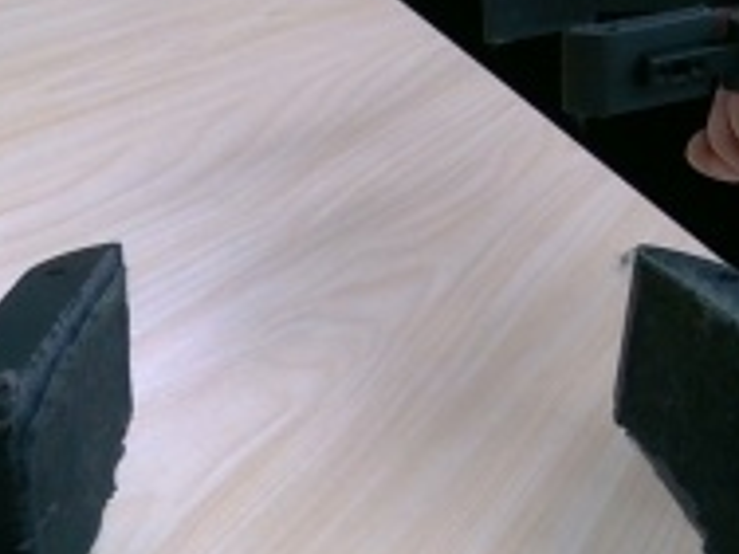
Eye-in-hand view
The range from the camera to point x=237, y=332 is 355 millimetres.
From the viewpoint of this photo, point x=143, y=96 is 427 millimetres away.
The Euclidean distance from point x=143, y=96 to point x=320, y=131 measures 100 millimetres.
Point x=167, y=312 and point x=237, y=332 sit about 31 millimetres from each other.
